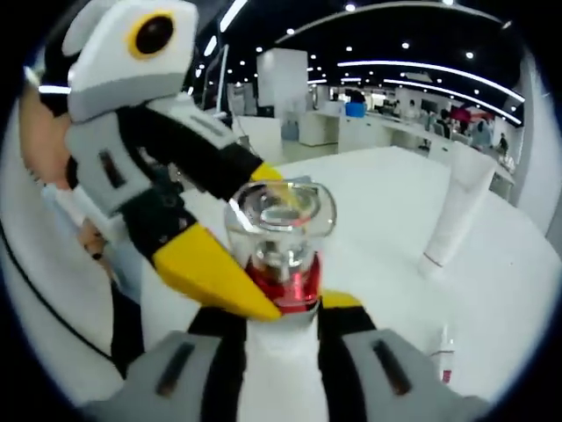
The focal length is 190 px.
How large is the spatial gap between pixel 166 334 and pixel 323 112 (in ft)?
12.01

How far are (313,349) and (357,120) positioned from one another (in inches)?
116.38

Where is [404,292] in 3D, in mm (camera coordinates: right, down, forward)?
(160, 108, 184)

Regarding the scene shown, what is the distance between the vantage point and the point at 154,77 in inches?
2.55

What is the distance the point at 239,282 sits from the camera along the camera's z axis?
60mm

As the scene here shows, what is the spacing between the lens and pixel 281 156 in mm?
2155

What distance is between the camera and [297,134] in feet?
13.22

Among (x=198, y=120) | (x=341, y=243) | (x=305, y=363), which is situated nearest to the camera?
(x=198, y=120)

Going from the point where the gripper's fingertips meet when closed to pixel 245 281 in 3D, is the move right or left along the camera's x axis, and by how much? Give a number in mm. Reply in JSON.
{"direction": "left", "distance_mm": 24}

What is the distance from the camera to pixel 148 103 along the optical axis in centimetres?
7.6

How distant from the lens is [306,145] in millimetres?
3794

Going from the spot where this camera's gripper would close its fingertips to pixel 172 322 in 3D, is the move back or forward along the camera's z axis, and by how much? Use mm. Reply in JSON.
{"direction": "forward", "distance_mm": 36}

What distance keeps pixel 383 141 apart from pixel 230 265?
2.88m

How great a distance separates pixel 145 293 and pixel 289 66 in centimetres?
501.7

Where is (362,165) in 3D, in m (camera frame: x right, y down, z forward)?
(0.272, -0.148, 0.572)

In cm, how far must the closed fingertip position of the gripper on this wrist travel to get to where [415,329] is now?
16.7

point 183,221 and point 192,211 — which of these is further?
point 192,211

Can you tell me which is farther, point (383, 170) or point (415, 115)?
point (415, 115)

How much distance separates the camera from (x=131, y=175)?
0.06 meters

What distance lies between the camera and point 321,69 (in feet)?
14.52

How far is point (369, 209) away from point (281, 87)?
14.922 ft

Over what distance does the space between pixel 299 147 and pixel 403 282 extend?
12.281ft

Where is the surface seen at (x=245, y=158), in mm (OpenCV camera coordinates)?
(-20, -28, 97)

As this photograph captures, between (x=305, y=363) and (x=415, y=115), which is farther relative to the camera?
(x=415, y=115)

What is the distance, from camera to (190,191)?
464 millimetres

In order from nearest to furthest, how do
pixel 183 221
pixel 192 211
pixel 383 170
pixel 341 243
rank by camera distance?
pixel 183 221, pixel 341 243, pixel 192 211, pixel 383 170

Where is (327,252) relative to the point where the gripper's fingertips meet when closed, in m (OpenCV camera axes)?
(0.056, 0.009, 0.134)
